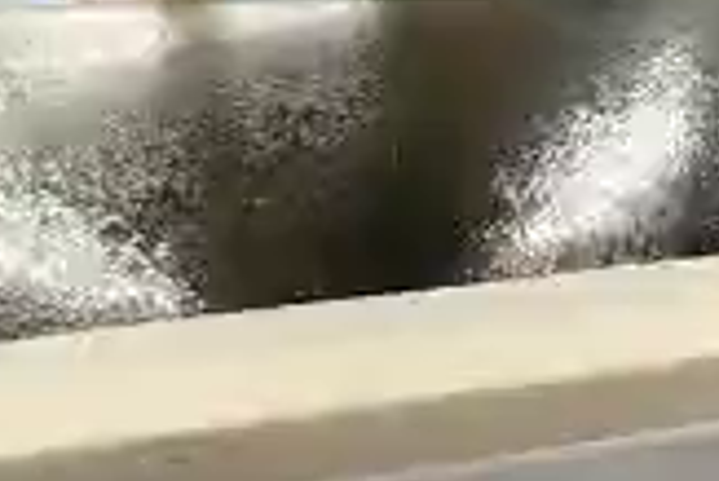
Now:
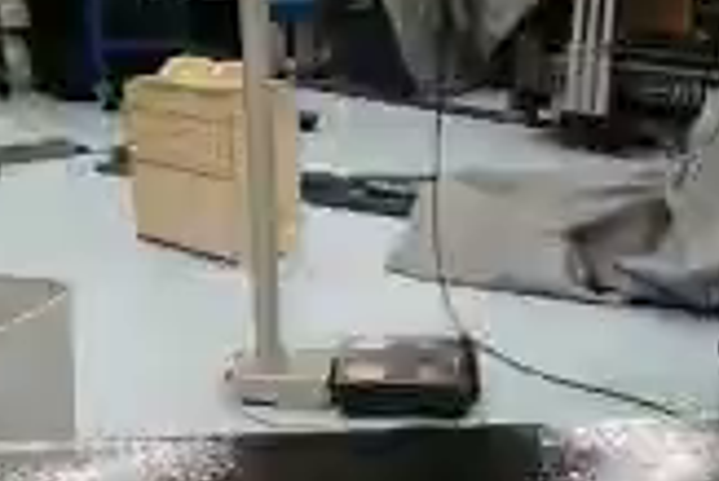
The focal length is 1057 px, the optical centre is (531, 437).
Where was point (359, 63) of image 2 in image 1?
out of view
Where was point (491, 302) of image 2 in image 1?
hidden
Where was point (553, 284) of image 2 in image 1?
hidden
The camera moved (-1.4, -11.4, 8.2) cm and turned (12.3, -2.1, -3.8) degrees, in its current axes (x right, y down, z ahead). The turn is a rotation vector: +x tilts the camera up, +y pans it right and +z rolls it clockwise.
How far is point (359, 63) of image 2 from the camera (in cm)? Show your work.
In image 1: out of view, so can't triangulate
Estimated depth: about 787.3 cm
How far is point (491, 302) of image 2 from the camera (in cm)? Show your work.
In image 1: hidden, so can't triangulate
Estimated depth: about 328.3 cm
